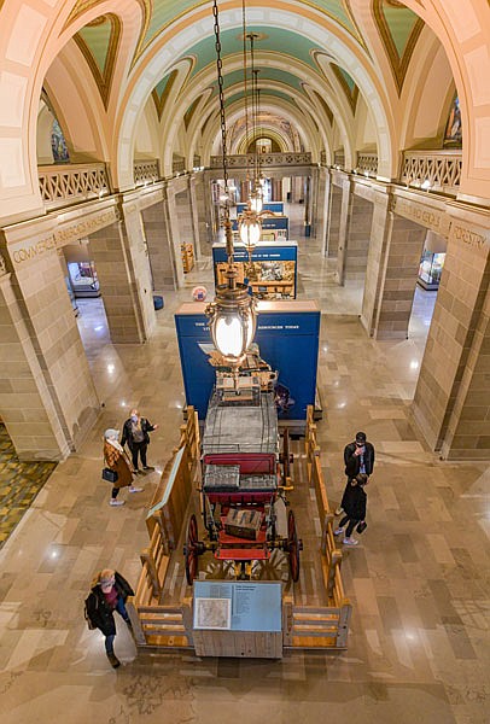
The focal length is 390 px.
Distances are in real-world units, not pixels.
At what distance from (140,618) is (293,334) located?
5193mm

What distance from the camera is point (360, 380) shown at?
992 cm

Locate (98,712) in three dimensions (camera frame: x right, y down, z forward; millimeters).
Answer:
(-1541, 3684, 4141)

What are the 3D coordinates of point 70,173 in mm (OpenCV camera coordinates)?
(-3700, -4007, 8359)

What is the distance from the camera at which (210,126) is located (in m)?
23.8

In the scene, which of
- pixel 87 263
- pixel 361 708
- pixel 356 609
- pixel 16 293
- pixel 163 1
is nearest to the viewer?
pixel 361 708

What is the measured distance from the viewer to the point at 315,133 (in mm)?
22688

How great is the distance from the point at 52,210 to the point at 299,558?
758 cm

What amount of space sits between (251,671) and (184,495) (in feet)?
8.42

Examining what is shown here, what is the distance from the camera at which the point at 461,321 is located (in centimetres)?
658

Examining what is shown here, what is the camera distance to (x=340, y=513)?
20.7 ft

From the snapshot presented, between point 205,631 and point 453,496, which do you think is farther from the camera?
point 453,496

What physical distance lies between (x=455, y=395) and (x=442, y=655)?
4.01 meters

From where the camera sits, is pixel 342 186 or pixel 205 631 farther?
pixel 342 186

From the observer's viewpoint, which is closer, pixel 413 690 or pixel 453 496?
pixel 413 690

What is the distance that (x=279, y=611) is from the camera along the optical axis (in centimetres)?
413

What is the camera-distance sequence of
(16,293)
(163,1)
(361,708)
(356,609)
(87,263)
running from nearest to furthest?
(361,708)
(356,609)
(16,293)
(163,1)
(87,263)

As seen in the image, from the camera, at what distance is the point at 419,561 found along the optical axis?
18.1ft

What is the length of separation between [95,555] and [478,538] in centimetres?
564

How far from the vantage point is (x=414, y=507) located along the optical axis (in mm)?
6371

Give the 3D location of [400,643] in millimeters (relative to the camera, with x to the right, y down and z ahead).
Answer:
(1814, 3296, 4609)

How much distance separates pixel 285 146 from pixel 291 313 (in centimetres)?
4359

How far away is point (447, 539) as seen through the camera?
582 cm
